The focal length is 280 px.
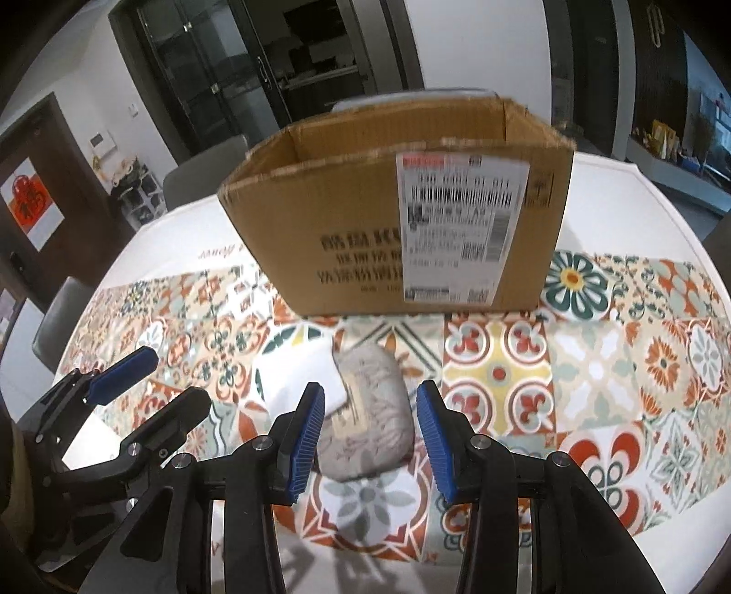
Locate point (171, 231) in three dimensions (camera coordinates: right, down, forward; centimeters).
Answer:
(-49.6, -20.7, 55.3)

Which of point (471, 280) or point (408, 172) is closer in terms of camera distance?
point (408, 172)

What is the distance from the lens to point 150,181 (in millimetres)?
1342

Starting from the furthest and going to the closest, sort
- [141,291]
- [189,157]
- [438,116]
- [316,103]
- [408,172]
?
1. [316,103]
2. [189,157]
3. [141,291]
4. [438,116]
5. [408,172]

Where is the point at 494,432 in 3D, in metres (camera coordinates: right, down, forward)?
(0.087, 0.083, 0.172)

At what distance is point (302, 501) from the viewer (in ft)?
0.565

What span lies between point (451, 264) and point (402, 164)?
8.0 centimetres

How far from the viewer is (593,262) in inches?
9.03

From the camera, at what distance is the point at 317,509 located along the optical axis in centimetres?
16.7

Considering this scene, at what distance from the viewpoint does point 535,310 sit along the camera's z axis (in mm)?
218

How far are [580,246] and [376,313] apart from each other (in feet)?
0.796

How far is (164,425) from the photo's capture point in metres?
0.091

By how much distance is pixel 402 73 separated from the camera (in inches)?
35.20

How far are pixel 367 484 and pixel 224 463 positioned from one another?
0.442 ft

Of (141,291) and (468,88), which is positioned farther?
(141,291)

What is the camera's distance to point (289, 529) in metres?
0.160

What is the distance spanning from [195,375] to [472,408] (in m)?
0.280

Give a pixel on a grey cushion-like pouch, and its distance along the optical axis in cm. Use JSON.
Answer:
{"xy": [370, 411], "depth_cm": 18.3}
